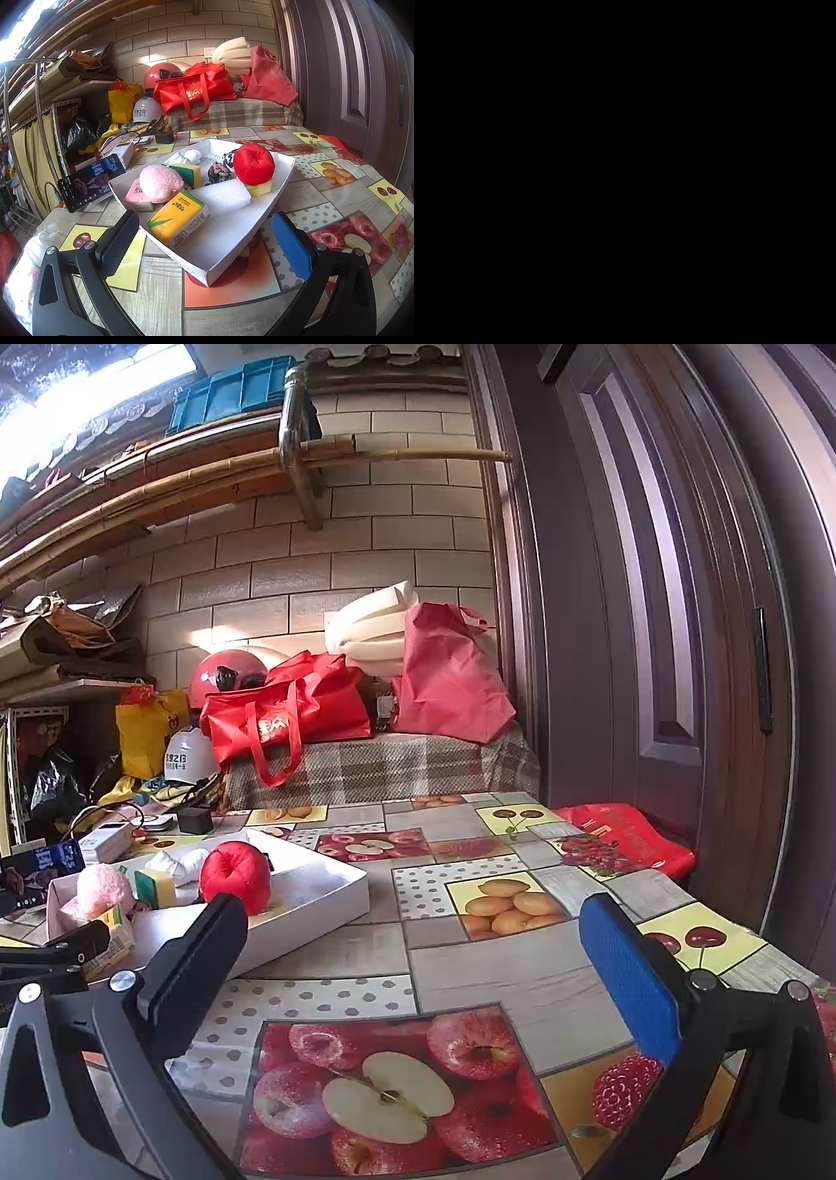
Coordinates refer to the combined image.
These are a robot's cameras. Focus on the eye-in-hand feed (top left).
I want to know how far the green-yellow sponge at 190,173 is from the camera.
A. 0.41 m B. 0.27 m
B
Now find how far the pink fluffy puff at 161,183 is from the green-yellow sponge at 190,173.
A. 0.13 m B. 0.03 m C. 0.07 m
C
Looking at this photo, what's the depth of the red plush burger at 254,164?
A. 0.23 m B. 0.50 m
A
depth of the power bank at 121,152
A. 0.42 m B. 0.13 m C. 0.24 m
A
